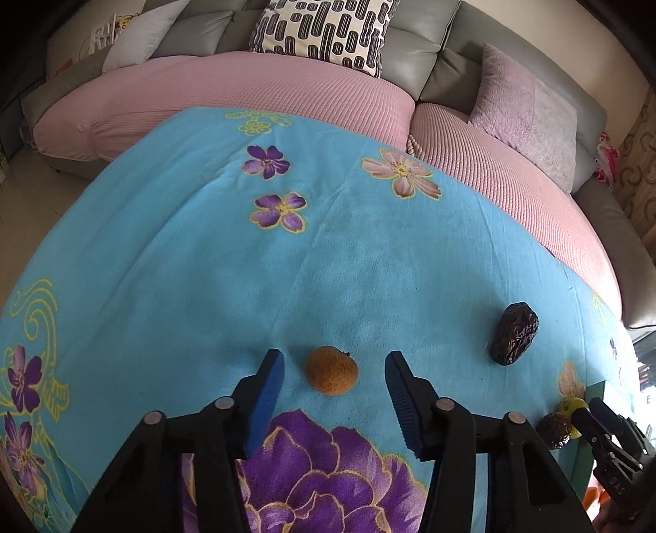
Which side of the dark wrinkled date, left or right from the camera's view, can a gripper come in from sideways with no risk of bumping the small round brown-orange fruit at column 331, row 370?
Right

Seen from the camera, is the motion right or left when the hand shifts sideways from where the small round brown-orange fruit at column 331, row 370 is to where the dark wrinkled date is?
Right

